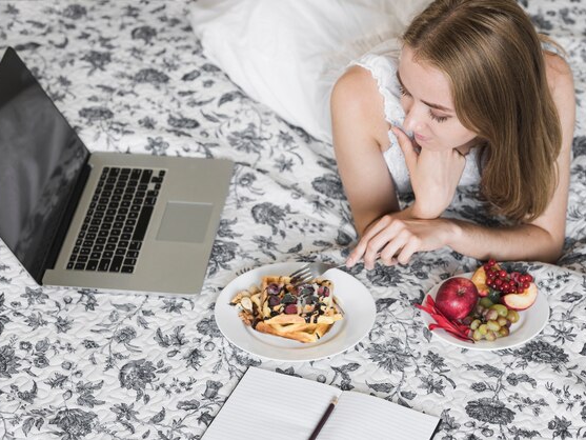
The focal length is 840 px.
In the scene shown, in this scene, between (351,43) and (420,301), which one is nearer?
(420,301)

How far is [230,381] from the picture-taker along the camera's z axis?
132 cm

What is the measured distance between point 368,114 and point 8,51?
699mm

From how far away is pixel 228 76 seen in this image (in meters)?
1.99

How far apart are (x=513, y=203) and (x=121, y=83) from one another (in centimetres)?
98

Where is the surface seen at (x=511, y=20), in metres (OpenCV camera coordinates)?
(0.35, -0.32, 1.36)

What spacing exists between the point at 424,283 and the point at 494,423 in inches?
12.9

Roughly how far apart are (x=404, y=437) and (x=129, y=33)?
1399mm

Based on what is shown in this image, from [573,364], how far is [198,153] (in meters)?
0.89

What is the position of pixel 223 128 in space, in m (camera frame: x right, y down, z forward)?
(-0.16, -0.21, 1.88)

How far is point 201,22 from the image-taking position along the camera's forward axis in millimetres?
2036

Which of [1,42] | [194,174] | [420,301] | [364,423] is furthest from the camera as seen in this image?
[1,42]

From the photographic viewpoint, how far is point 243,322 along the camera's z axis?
1.38m

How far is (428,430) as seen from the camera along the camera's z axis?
47.6 inches

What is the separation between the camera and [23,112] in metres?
1.58

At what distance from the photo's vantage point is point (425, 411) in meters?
1.25

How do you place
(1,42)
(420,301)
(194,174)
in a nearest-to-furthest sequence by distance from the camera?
1. (420,301)
2. (194,174)
3. (1,42)

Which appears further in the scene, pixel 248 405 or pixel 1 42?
pixel 1 42

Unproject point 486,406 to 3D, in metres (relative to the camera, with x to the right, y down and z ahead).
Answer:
(0.29, 0.28, 1.25)

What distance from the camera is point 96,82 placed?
6.67 feet

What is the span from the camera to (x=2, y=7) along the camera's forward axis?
2306 mm

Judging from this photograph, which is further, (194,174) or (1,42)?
(1,42)

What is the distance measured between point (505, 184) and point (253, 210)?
493 millimetres
